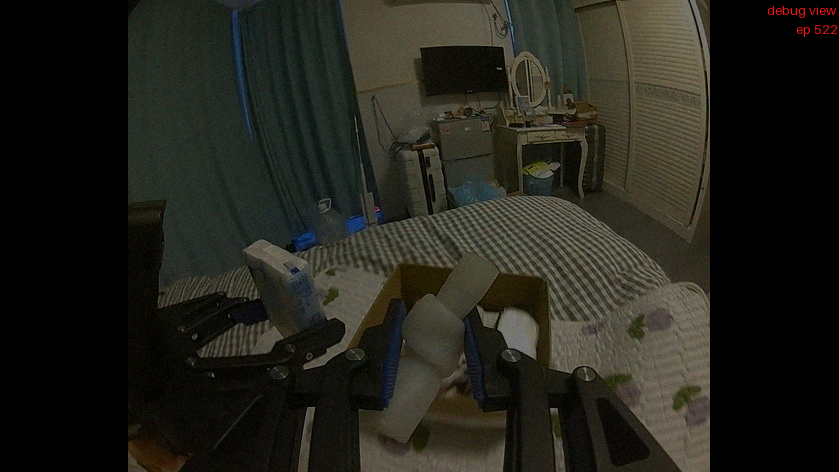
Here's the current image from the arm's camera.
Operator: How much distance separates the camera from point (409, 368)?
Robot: 10.3 centimetres
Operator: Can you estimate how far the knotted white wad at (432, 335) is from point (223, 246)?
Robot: 155.1 centimetres
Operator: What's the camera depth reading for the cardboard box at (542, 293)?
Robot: 30.1 centimetres
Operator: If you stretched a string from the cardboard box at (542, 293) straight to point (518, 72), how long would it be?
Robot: 221.1 centimetres
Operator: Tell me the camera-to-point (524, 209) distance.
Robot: 64.0 centimetres
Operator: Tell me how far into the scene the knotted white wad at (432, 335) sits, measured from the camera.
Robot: 10.7 centimetres
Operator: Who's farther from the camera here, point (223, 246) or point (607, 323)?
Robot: point (223, 246)
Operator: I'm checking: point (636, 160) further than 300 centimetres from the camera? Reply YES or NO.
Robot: NO
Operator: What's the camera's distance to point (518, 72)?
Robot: 175.6 centimetres
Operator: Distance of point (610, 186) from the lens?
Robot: 196.2 centimetres
